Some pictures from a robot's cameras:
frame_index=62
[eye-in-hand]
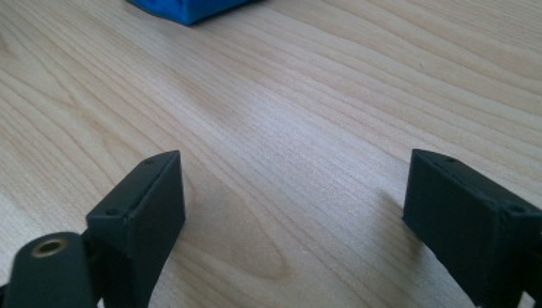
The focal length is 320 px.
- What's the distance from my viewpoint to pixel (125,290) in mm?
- 63 millimetres.
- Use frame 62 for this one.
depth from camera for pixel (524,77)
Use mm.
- 133 millimetres.
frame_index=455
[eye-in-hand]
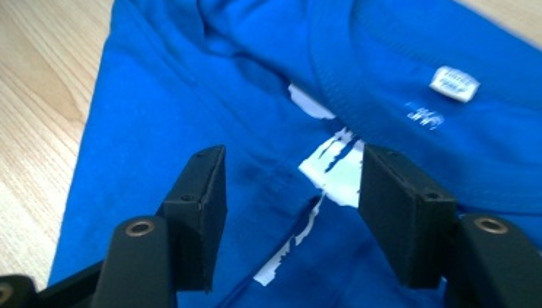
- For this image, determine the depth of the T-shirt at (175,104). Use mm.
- 138 millimetres.
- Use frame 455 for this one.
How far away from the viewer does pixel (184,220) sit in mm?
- 67 millimetres.
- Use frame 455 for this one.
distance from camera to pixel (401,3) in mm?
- 143 millimetres.
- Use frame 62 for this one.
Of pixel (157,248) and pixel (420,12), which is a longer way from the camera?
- Pixel (420,12).
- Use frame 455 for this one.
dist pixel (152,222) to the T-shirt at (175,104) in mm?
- 82 millimetres.
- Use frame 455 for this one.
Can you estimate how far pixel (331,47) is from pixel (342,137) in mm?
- 37 millimetres.
